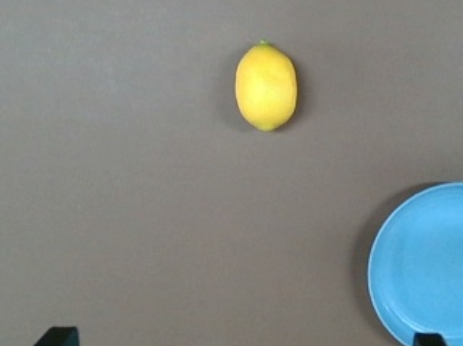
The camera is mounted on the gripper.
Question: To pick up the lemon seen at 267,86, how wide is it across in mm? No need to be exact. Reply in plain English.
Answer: Width-wise, the lemon seen at 267,86 comes in at 63mm.

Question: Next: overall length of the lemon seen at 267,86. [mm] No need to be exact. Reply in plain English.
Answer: Tip to tip, the lemon seen at 267,86 measures about 90mm.

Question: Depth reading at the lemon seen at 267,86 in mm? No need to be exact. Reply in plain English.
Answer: The distance from the camera to the lemon seen at 267,86 is 557mm.

